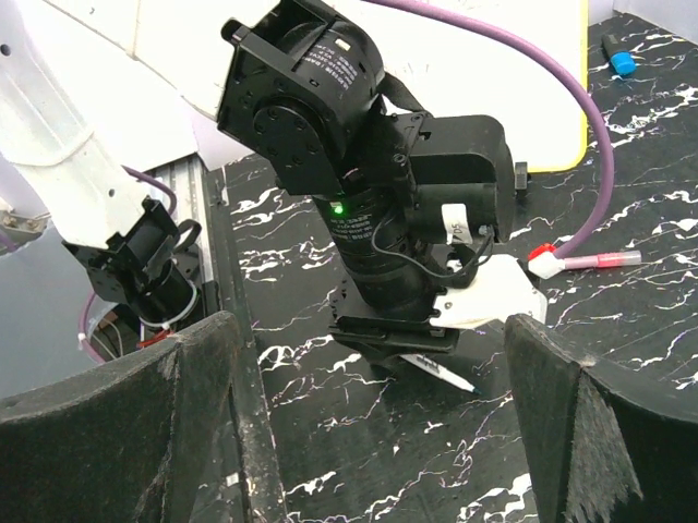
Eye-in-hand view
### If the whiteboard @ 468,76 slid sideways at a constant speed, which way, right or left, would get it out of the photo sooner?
right

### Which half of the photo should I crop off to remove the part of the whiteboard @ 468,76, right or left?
right

